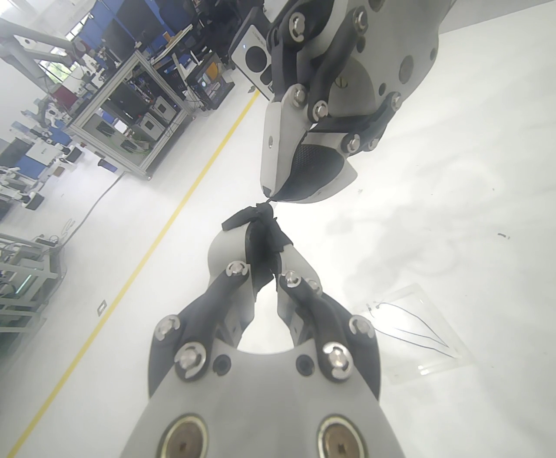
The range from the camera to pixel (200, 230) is 1.71 m.
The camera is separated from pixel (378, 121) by 0.11 m.
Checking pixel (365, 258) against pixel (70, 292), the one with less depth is pixel (365, 258).
